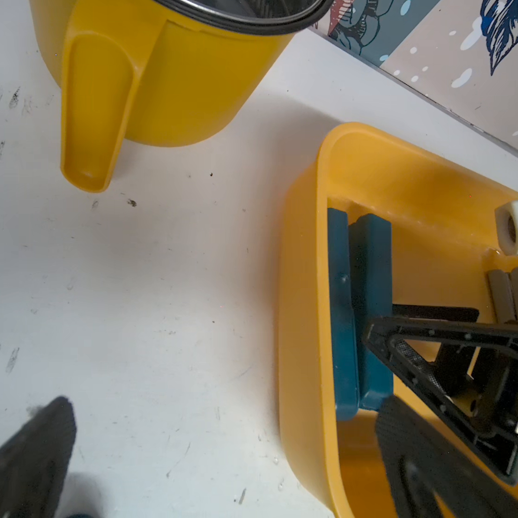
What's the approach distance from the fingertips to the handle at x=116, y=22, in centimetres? Approximately 7.3 cm.
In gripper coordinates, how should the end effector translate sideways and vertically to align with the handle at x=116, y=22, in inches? Left by 1.6 in and up by 4.0 in.
